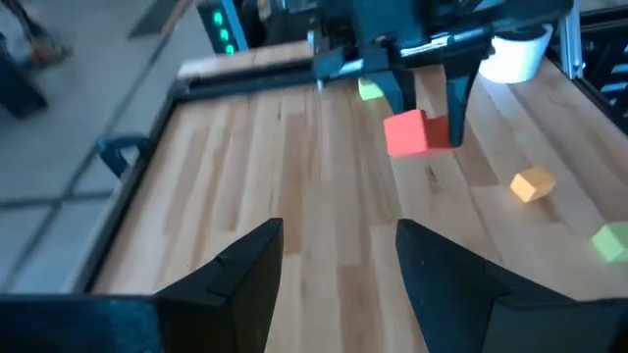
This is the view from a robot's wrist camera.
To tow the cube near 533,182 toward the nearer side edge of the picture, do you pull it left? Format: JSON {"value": "no"}
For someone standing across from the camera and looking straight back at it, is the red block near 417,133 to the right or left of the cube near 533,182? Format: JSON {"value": "right"}
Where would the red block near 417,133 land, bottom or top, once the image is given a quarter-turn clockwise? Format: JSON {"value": "bottom"}
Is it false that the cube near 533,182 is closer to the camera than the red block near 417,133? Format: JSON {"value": "yes"}
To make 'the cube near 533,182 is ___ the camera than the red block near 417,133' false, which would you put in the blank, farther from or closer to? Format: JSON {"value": "closer to"}
